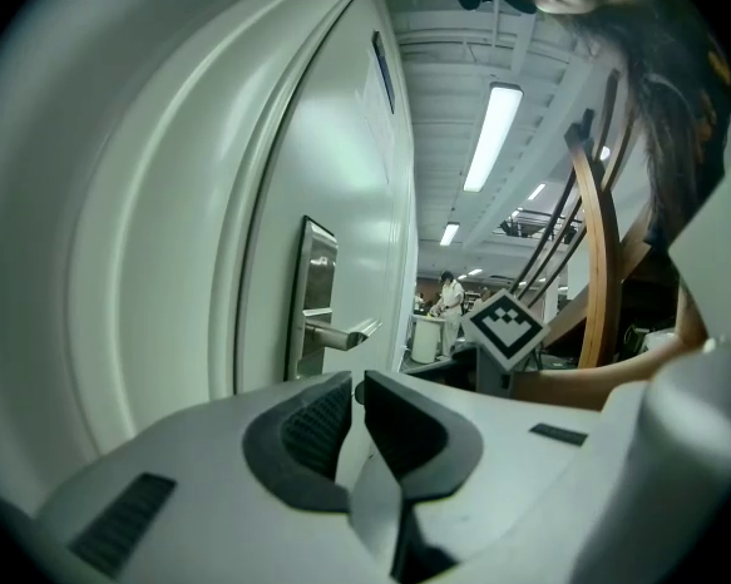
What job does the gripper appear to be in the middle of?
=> It seems to be approaching a door, probably to work its handle.
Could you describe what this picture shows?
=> A wide-angle view over a gripper with black fingers shows a pale door with a metal lever handle on the left, and a large room with ceiling lights, a wooden structure and a person in light clothing on the right.
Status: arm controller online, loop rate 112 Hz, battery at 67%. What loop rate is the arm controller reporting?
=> The arm controller reports a loop rate of 112 Hz.
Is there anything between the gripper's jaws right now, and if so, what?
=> Nothing, the jaws look empty.
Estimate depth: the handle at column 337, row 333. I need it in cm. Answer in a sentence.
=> The camera depth at the handle at column 337, row 333 is 20.3 cm.
